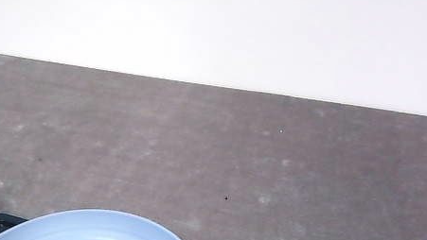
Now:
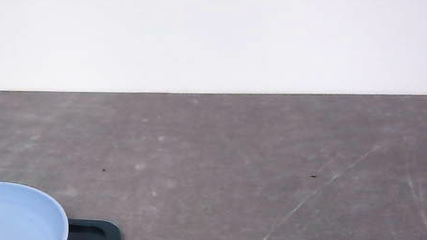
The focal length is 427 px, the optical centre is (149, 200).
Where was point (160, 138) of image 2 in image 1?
[284, 162]
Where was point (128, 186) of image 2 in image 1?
[254, 226]
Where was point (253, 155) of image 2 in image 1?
[390, 203]
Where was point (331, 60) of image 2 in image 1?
out of view
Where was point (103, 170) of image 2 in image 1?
[226, 199]
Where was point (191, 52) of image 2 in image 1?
[326, 57]
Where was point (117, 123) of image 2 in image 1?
[237, 134]
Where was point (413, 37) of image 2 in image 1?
out of view
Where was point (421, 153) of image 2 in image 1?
out of view
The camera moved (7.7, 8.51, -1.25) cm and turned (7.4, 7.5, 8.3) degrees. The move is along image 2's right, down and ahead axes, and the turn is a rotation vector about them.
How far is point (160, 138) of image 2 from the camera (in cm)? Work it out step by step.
Match in image 1: (284, 162)
Lens distortion: small
With the camera's turn undone = (284, 162) rotated by (-7.4, -7.5, -8.3) degrees = (222, 203)
Parallax in y = 203 − 138 = 65 px
Pixels from centre = 203 − 200 = 3 px
Depth = (focal length × move down − pixels from centre × move ahead) ÷ parallax = (427 × 8.51 − 3 × (-1.25)) ÷ 65 = (3633.77 − (-3.75)) ÷ 65 = 3637.52 ÷ 65 = 56.0 cm
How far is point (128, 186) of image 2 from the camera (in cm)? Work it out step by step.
Match in image 1: (254, 226)
Lens distortion: small
With the camera's turn undone = (254, 226) rotated by (-7.4, -7.5, -8.3) degrees = (204, 269)
Parallax in y = 269 − 186 = 83 px
Pixels from centre = 269 − 200 = 69 px
Depth = (focal length × move down − pixels from centre × move ahead) ÷ parallax = (427 × 8.51 − 69 × (-1.25)) ÷ 83 = (3633.77 − (-86.25)) ÷ 83 = 3720.02 ÷ 83 = 44.8 cm
